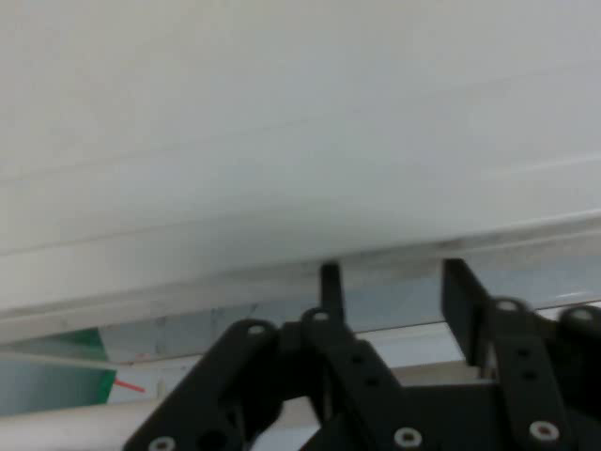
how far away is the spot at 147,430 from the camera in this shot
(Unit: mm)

about 105 mm

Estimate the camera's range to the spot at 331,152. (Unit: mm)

about 170 mm

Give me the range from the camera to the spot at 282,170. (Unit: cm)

about 17.3 cm

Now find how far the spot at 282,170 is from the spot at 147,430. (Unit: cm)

about 9.0 cm

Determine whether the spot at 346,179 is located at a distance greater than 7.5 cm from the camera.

yes

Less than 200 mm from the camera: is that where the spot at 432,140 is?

yes

